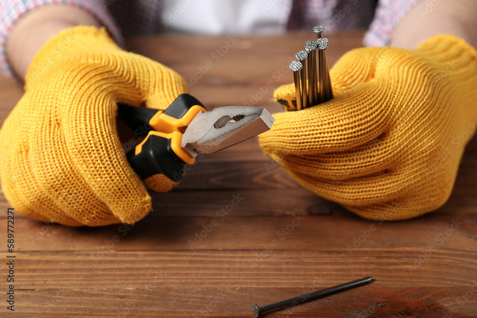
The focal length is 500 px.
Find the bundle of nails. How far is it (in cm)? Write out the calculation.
Position in the image: (313, 73)
Opposite edges: (308, 106), (318, 25)
Apparent size = sqrt((318 - 308)**2 + (106 - 25)**2) = 82 px
Actual size ~ 5.7 cm
Depth = focal length * actual size / apparent size = 500 * 5.7 / 82 = 34.8 cm
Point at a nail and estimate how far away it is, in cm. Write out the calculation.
Position in the image: (312, 72)
Opposite edges: (311, 40), (313, 105)
Apparent size = sqrt((313 - 311)**2 + (105 - 40)**2) = 65 px
Actual size ~ 4.5 cm
Depth = focal length * actual size / apparent size = 500 * 4.5 / 65 = 34.6 cm
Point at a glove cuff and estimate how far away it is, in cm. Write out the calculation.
Position in the image: (67, 48)
Opposite edges: (25, 76), (106, 31)
Apparent size = sqrt((106 - 25)**2 + (76 - 31)**2) = 93 px
Actual size ~ 8.3 cm
Depth = focal length * actual size / apparent size = 500 * 8.3 / 93 = 44.6 cm
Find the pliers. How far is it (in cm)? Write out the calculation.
Position in the image: (188, 134)
Opposite edges: (127, 152), (271, 115)
Apparent size = sqrt((271 - 127)**2 + (152 - 115)**2) = 149 px
Actual size ~ 10.5 cm
Depth = focal length * actual size / apparent size = 500 * 10.5 / 149 = 35.2 cm
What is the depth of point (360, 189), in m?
0.387
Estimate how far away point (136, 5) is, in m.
0.632
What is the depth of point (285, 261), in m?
0.381
